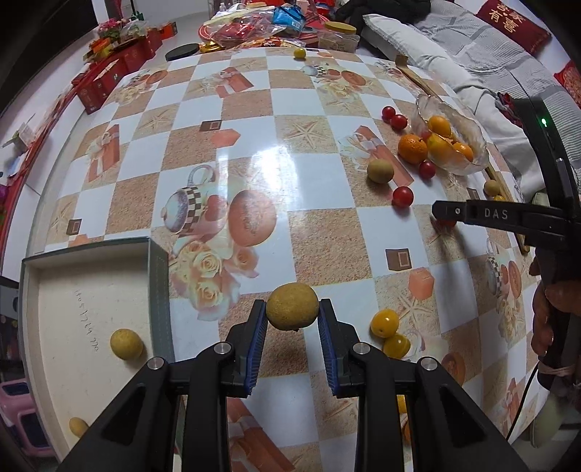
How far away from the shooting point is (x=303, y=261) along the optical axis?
0.583 ft

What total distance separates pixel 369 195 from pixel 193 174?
172 millimetres

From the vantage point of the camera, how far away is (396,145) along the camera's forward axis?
233mm

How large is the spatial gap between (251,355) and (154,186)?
0.20m

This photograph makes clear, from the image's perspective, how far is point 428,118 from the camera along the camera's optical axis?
9.33 inches

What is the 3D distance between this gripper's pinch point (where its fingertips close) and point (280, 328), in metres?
0.02

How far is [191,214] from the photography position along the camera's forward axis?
0.18 m

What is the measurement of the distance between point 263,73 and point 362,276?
0.32 meters

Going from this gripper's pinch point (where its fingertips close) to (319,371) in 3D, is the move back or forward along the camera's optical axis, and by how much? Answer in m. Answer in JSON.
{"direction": "forward", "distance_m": 0.020}

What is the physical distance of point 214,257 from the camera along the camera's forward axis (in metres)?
0.17

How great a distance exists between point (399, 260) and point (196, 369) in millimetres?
179

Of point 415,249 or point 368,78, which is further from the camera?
point 368,78

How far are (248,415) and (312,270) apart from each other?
128mm

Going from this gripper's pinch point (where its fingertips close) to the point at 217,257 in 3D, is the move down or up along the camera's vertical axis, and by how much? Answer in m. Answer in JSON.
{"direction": "up", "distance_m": 0.027}

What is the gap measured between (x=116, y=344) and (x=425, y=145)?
34.9 centimetres

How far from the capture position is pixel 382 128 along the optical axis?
0.788 feet

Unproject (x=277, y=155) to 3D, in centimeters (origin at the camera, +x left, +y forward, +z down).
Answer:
(1.5, 21.0, -9.3)

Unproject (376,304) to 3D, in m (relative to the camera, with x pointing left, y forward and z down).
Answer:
(-0.069, 0.171, 0.046)

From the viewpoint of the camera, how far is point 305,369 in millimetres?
151

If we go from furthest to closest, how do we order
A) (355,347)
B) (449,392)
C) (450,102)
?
(450,102) > (355,347) > (449,392)

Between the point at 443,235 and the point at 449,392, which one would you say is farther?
the point at 443,235

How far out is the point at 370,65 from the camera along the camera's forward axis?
12.25 inches

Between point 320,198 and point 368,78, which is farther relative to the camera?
point 368,78

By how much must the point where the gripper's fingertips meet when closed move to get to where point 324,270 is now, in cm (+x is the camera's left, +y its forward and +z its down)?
(-2.5, 4.6, -1.7)

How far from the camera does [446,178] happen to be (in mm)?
226

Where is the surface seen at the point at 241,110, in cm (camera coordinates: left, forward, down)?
(6.2, 23.2, -16.7)

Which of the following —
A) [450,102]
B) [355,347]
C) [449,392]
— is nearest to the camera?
[449,392]
